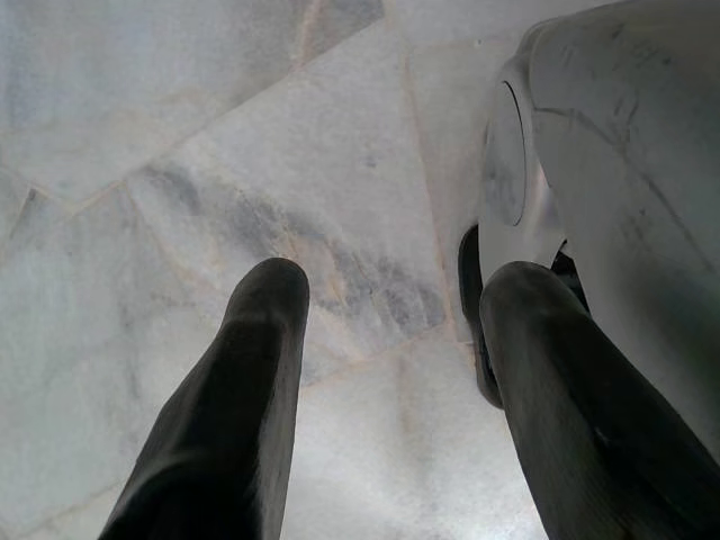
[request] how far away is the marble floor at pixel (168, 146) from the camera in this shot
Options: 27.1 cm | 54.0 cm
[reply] 54.0 cm
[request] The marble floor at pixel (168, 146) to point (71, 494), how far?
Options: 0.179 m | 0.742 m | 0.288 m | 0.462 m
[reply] 0.462 m
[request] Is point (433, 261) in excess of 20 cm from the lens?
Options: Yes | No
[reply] Yes
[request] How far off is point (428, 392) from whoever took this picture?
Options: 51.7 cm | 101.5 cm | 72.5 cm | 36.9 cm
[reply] 51.7 cm
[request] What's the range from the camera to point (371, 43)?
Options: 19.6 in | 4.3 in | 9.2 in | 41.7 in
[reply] 19.6 in
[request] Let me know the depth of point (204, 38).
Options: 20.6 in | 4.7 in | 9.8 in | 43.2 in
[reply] 20.6 in
